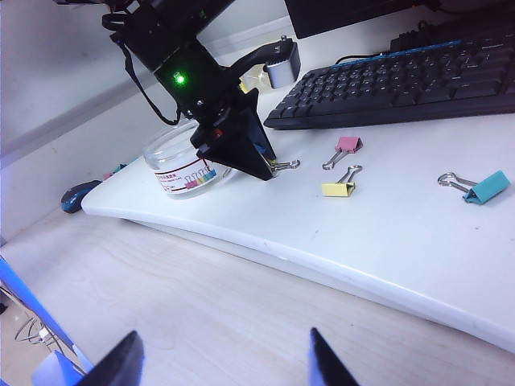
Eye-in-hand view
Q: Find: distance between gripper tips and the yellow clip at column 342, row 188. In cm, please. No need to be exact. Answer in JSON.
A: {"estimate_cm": 24}
